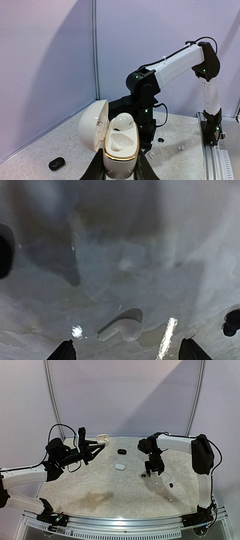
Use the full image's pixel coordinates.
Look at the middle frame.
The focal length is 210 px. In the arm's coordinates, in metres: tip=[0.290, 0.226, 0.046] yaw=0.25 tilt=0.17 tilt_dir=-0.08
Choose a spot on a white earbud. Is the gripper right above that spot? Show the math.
White earbud: pixel (123, 328)
Where the gripper would land: (116, 300)
Offset right in the image ≈ 0.004 m
Offset up in the image ≈ -0.030 m
Image right, in the arm's axes = (cos(yaw), sin(yaw)) = (cos(0.25), sin(0.25)) = (0.969, 0.247)
Image up, in the arm's axes = (-sin(yaw), cos(yaw)) = (-0.247, 0.969)
Move = offset right * image right + offset up * image up = 0.004 * (0.969, 0.247) + (-0.030) * (-0.247, 0.969) = (0.011, -0.028) m
Goal = tip + move = (0.290, 0.226) + (0.011, -0.028) = (0.301, 0.198) m
Length of the move = sqrt(0.011^2 + (-0.028)^2) = 0.030 m
Lined up (within 0.02 m)? 0.030 >= 0.02, so no
